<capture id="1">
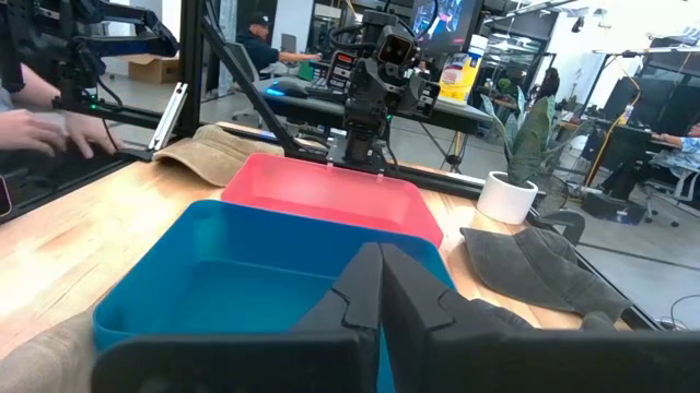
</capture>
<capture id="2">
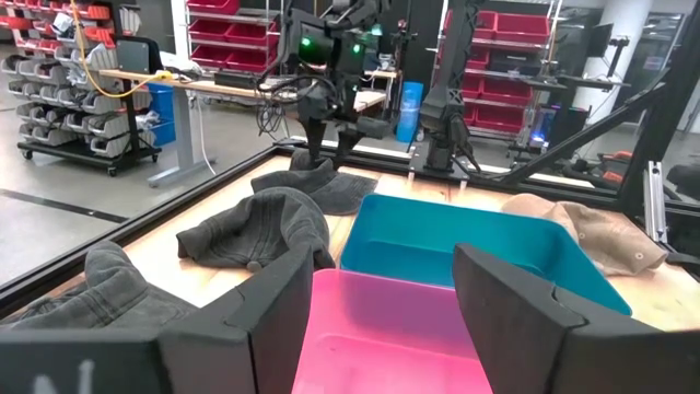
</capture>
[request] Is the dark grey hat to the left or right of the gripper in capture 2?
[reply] left
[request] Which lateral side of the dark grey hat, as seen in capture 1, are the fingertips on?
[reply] left
